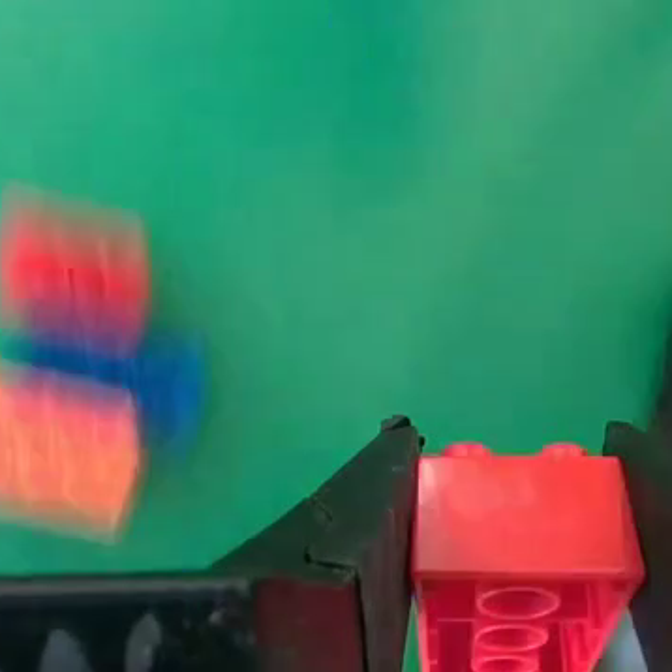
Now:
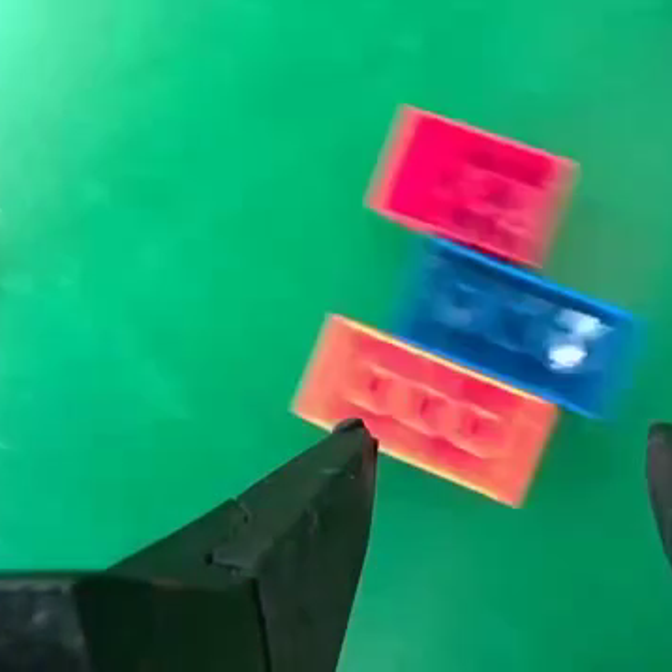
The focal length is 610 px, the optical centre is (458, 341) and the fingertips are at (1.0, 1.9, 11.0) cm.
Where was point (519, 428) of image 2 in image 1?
[117, 459]
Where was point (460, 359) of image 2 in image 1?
[70, 397]
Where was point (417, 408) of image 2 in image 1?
[28, 448]
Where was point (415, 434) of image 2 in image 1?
[26, 474]
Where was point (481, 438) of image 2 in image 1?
[84, 474]
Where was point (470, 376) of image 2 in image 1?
[76, 416]
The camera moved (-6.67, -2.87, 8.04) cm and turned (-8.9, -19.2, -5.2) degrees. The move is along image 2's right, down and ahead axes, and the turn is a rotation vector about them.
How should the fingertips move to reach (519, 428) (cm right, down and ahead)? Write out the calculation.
Same point in image 1: (117, 459)
Lens distortion: small
With the camera's turn undone = (117, 459) rotated by (8.9, 19.2, 5.2) degrees = (349, 336)
Parallax in x = 349 − 519 = -170 px
Pixels from centre = 349 − 458 = -109 px
Depth = (focal length × move right − pixels from centre × move ahead) / parallax = (610 × (-6.67) − (-109) × 8.04) / (-170) = (-4068.7 − (-876.36)) / (-170) = -3192.34 / (-170) = 18.8 cm
Right of the camera = (x − centre x) × depth / focal length = (519 − 458) × 18.8 / 610 = 1.9 cm
Down from the camera = (y − centre y) × depth / focal length = (428 − 341) × 18.8 / 610 = 2.7 cm
From the fingertips = (right, down, depth) − fingertips = (1.9, 2.7, 18.8) − (1.0, 1.9, 11.0) = (0.9, 0.8, 7.8) cm
Would closing now pinch that exact spot? no
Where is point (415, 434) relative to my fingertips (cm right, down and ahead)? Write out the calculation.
Same point in image 1: (26, 474)
Lens distortion: small
With the camera's turn undone = (26, 474) rotated by (8.9, 19.2, 5.2) degrees = (282, 339)
Parallax in x = 282 − 415 = -133 px
Pixels from centre = 282 − 458 = -176 px
Depth = (focal length × move right − pixels from centre × move ahead) / parallax = (610 × (-6.67) − (-176) × 8.04) / (-133) = (-4068.7 − (-1415.04)) / (-133) = -2653.66 / (-133) = 20.0 cm
Right of the camera = (x − centre x) × depth / focal length = (415 − 458) × 20.0 / 610 = -1.4 cm
Down from the camera = (y − centre y) × depth / focal length = (434 − 341) × 20.0 / 610 = 3.0 cm
From the fingertips = (right, down, depth) − fingertips = (-1.4, 3.0, 20.0) − (1.0, 1.9, 11.0) = (-2.4, 1.1, 9.0) cm
Would closing now pinch that exact spot? no
